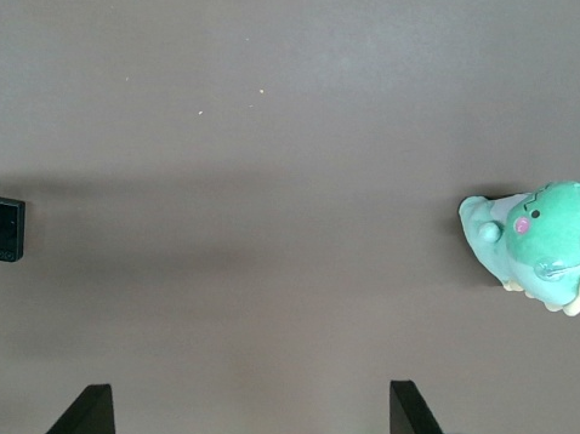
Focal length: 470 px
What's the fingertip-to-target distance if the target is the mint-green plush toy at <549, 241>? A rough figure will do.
39 centimetres.
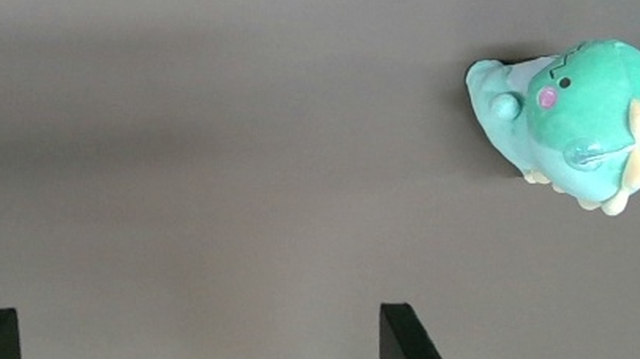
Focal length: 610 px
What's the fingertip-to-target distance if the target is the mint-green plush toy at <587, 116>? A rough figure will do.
39 centimetres.
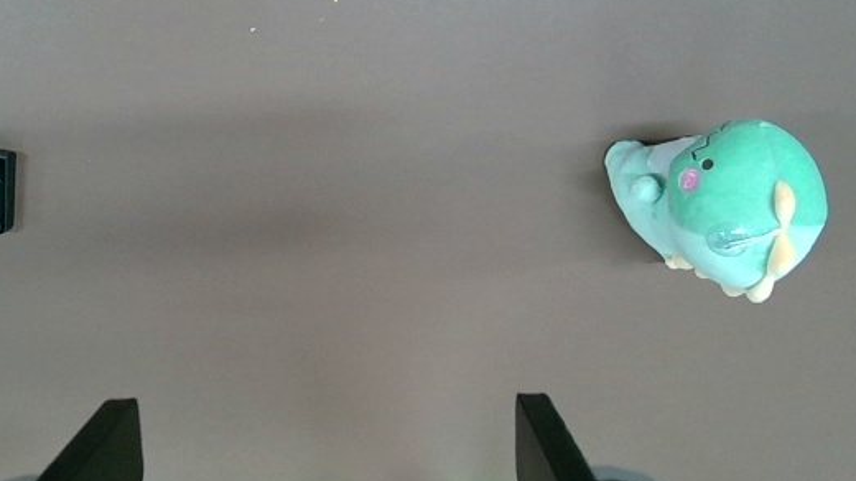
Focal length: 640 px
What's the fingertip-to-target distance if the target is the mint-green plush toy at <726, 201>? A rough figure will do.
38 centimetres.
